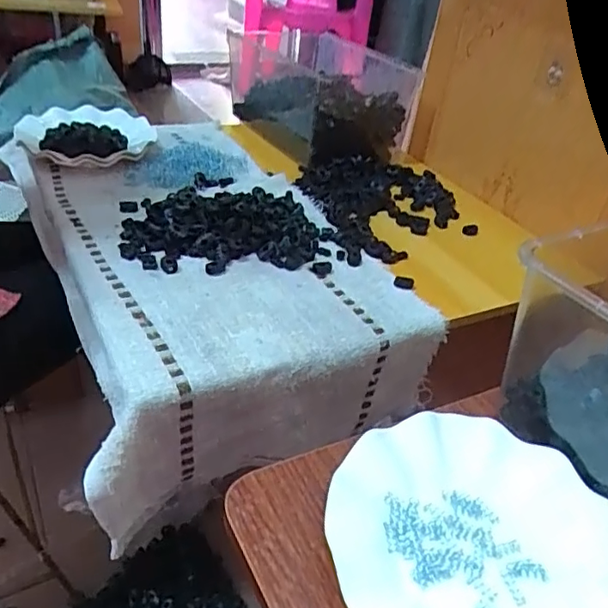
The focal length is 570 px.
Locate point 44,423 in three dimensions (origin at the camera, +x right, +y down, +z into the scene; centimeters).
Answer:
(-49.0, 22.6, 107.4)

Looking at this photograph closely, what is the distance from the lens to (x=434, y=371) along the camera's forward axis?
0.637 meters

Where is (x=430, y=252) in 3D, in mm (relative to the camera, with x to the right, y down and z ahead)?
(155, -62, 696)

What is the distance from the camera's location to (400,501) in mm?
364

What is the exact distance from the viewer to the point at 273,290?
587 millimetres

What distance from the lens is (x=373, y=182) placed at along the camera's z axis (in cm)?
82.0

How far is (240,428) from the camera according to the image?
535 mm

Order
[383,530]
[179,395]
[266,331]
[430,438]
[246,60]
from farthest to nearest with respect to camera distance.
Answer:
[246,60] > [266,331] > [179,395] > [430,438] > [383,530]

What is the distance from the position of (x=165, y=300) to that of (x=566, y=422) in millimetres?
364

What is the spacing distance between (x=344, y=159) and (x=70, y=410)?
0.688m

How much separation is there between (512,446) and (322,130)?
0.562m

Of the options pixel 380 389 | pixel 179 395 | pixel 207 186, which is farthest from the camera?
pixel 207 186

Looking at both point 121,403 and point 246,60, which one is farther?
point 246,60

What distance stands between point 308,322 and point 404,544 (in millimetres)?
254

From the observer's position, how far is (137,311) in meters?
0.537

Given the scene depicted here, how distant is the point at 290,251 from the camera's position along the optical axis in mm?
642

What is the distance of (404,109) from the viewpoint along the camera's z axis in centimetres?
87.9

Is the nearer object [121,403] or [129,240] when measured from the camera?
[121,403]

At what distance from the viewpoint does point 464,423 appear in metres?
0.412

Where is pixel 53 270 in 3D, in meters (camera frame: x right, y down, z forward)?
(-0.288, -0.039, 0.656)

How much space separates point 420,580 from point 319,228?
1.447 ft

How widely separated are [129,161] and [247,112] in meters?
0.322

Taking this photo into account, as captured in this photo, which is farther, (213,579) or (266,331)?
(213,579)
